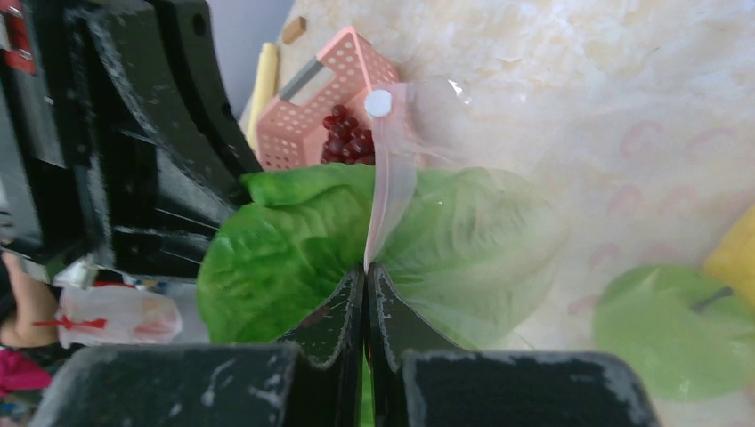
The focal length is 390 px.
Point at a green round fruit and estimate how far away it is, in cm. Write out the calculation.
Location: (685, 346)
Endpoints: (673, 265), (673, 399)
Apparent size = 399 - 265 = 134 px
Real size ≈ 9.6 cm
Distance = focal length · real size / apparent size = 390 · 9.6 / 134 = 27.9 cm
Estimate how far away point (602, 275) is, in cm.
30.7
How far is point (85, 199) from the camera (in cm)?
13.2
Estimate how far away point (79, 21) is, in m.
0.10
